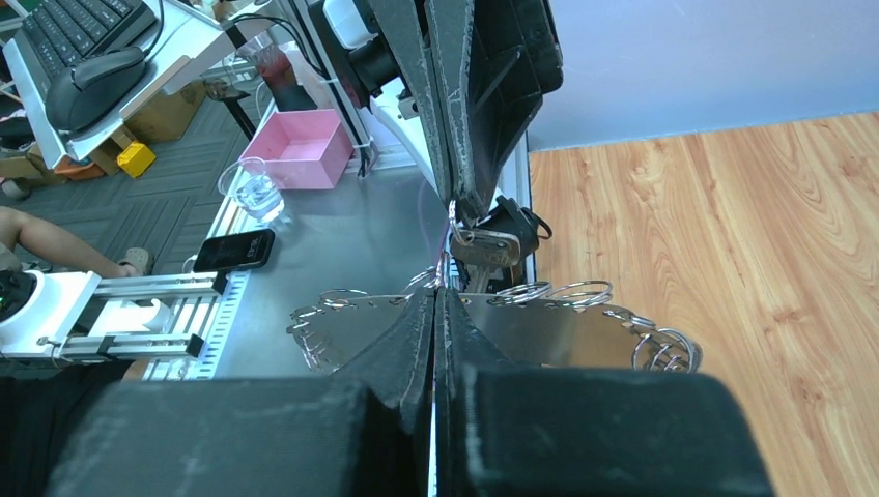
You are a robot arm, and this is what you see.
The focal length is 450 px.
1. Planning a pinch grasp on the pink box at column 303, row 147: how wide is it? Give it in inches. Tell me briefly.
About 7.9 inches.
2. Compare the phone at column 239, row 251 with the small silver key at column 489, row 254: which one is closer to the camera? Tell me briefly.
Looks like the small silver key.
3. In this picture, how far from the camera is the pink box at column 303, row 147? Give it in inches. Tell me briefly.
35.9 inches from the camera.
